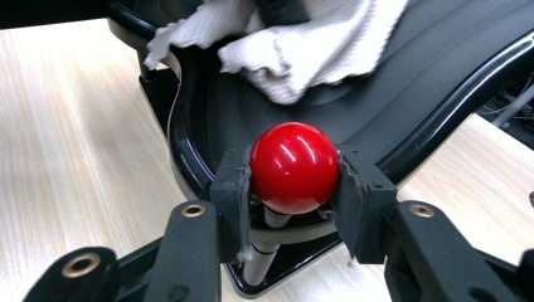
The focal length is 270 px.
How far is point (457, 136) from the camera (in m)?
0.35
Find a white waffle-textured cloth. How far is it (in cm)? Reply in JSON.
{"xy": [291, 58], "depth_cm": 14.3}
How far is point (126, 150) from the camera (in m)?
0.26
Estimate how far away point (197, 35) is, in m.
0.15
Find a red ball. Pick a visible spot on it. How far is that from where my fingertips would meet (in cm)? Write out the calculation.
Where the fingertips would meet: pixel (288, 166), depth ~ 11.2 cm
Red ball: pixel (294, 154), depth ~ 8.5 cm
Ahead = object depth - fingertip depth = 8.5 - 11.2 = -2.7 cm
Right of the fingertips ~ 0.0 cm
Down from the fingertips ~ -0.5 cm
Straight-line distance = sqrt(ahead**2 + right**2 + down**2) = sqrt((-2.7)**2 + 0.0**2 + (-0.5)**2) = 2.7 cm
